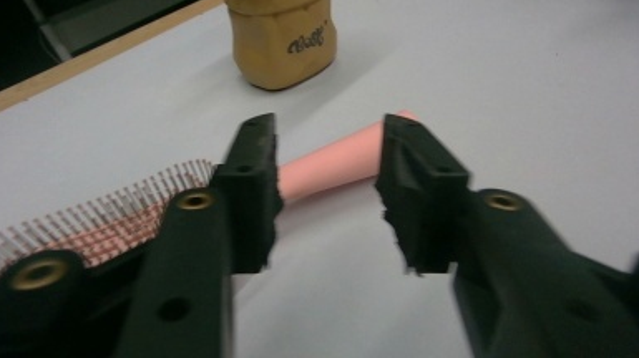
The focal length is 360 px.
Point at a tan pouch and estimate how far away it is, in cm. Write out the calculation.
Pixel: (284, 32)
Edges: (233, 32), (329, 17)
Size in pixels = sqrt((329 - 233)^2 + (32 - 17)^2) = 97 px
True size ≈ 7.2 cm
Distance from the camera = focal length * true size / size in pixels = 360 * 7.2 / 97 = 26.7 cm
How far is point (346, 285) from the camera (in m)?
0.16
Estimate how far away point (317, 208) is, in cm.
19.5
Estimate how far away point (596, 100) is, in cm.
22.6
